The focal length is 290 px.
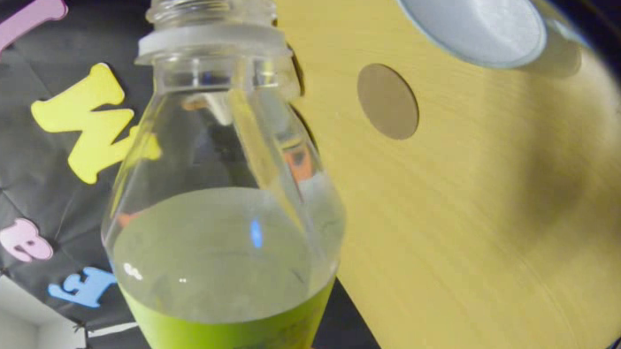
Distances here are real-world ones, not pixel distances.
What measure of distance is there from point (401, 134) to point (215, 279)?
32.2 centimetres

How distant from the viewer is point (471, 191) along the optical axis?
240mm

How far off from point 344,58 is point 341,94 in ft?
0.276

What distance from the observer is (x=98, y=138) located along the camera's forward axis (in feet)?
2.057

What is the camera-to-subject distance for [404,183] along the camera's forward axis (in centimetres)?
37.5

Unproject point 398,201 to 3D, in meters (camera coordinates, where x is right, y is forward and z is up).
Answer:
(0.132, 0.411, -0.040)

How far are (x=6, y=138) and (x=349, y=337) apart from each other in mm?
1359

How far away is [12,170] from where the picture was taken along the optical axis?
0.516 m

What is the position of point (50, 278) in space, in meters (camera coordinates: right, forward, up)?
(-1.093, 0.755, -0.461)

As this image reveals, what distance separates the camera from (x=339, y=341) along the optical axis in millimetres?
823

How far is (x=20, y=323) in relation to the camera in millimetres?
935

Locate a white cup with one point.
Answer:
(467, 4)

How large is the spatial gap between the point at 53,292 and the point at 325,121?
4.616 feet

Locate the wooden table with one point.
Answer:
[485, 261]

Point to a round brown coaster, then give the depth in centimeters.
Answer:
(387,101), 33.2 centimeters

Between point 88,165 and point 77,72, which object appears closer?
point 77,72

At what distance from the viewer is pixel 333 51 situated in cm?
39.1

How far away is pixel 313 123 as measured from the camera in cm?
61.5

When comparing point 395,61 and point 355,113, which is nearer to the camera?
point 395,61

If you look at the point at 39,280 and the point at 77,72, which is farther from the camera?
the point at 39,280
